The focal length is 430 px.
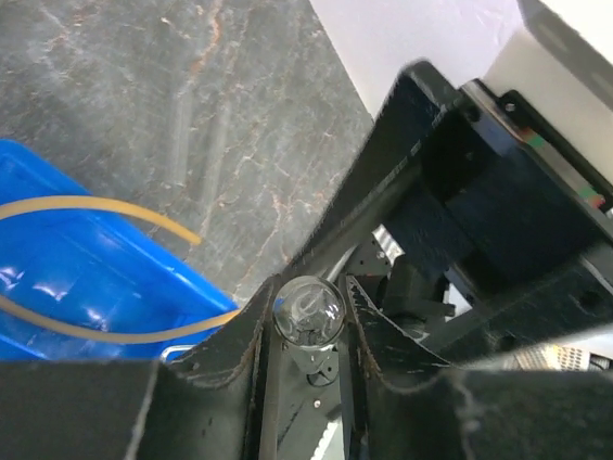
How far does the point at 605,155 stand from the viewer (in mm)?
125

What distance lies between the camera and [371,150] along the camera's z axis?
15.9 centimetres

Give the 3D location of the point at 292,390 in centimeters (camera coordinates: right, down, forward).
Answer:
(-1.6, 17.7, 46.8)

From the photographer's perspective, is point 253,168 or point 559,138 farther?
point 253,168

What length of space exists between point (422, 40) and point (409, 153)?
509 mm

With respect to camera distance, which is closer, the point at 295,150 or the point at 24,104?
the point at 24,104

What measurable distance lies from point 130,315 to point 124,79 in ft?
0.68

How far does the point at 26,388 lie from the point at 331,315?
88 mm

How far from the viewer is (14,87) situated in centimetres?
31.9

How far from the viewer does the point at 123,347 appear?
1.108 feet

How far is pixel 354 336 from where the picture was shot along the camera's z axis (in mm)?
94

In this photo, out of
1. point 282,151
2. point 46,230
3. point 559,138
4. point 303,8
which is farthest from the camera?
point 303,8

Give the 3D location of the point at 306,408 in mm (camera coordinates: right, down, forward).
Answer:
(0, 202, 478)

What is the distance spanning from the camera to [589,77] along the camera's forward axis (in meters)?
0.11

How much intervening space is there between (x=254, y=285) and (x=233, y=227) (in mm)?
66

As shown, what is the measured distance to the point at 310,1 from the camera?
577 millimetres

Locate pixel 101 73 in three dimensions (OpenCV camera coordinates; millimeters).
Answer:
(-175, -134, 365)

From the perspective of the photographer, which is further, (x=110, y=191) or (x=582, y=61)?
(x=110, y=191)

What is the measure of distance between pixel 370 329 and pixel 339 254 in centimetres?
8.6

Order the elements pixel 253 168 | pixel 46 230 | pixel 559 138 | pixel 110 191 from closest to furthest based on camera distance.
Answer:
pixel 559 138 < pixel 46 230 < pixel 110 191 < pixel 253 168

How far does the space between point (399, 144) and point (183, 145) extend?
1.010ft

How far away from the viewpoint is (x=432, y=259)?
18.6 centimetres

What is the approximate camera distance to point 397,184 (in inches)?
6.41
